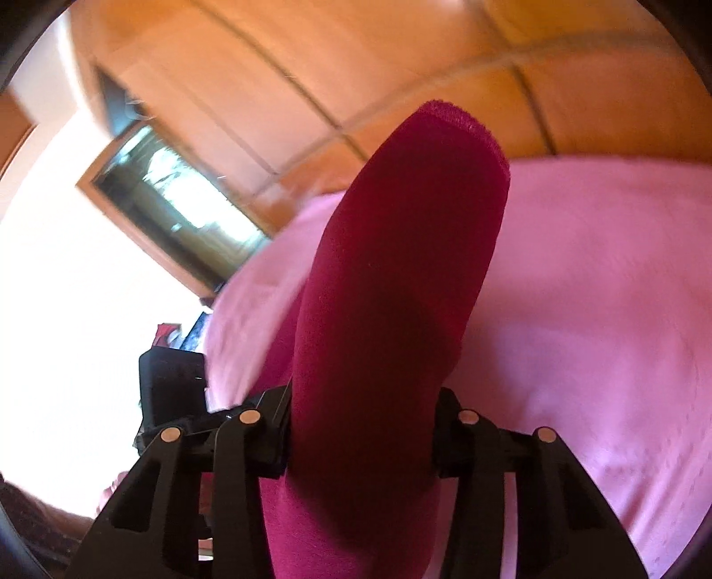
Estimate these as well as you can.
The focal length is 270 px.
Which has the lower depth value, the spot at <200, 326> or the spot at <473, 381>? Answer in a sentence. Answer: Pretty sure it's the spot at <473, 381>.
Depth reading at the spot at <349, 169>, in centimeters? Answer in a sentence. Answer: It's roughly 65.1 centimetres from the lens.
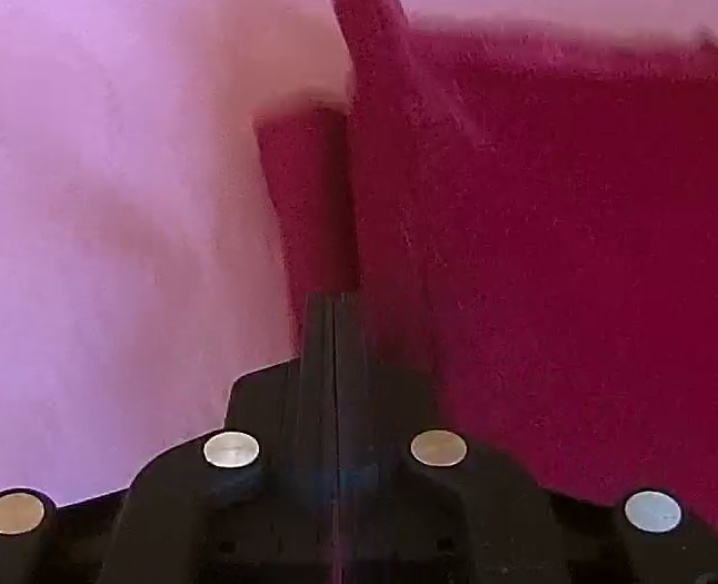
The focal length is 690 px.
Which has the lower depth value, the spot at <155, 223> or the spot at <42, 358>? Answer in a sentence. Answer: Pretty sure it's the spot at <42, 358>.
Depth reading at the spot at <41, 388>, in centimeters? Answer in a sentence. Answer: It's roughly 16.8 centimetres from the lens.
